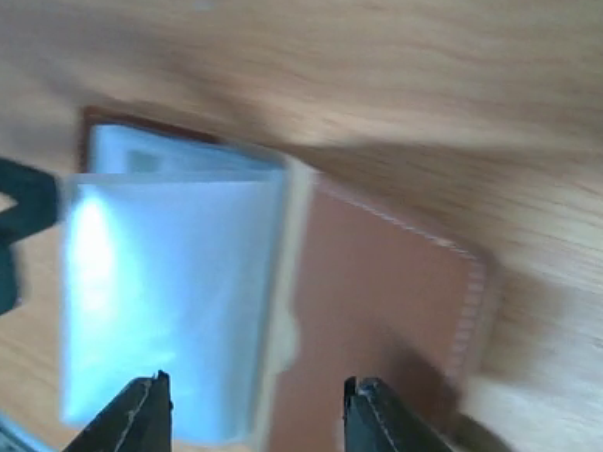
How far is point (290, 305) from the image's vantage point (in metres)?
0.186

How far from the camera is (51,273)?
0.245 m

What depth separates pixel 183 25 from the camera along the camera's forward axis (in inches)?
7.44

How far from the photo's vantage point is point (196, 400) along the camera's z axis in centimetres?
19.3

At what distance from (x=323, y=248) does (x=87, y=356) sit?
0.257 feet

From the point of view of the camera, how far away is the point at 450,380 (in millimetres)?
149

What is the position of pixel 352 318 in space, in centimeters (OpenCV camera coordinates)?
(1.4, 2.5, 16.8)

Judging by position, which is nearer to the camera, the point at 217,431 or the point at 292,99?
the point at 292,99

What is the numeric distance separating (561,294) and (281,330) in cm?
7.9

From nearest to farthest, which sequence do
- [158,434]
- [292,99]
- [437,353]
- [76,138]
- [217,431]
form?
1. [158,434]
2. [437,353]
3. [292,99]
4. [217,431]
5. [76,138]

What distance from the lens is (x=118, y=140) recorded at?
19.1 centimetres

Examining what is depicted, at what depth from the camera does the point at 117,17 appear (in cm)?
20.0

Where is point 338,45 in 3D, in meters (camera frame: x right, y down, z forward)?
(0.010, -0.050, 0.168)

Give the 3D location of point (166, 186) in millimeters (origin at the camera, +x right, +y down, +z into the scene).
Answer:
(-37, -11, 166)

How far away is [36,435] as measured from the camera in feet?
0.902

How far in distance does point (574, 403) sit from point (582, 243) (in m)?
0.042

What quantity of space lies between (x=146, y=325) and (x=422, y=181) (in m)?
0.089

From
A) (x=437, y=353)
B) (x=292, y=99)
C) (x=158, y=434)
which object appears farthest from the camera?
(x=292, y=99)

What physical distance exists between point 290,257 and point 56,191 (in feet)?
0.249

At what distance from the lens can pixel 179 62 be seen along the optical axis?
0.193 metres

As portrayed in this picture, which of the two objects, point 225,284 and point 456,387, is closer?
point 456,387

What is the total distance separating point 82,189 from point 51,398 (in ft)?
0.467

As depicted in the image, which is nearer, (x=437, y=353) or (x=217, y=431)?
(x=437, y=353)
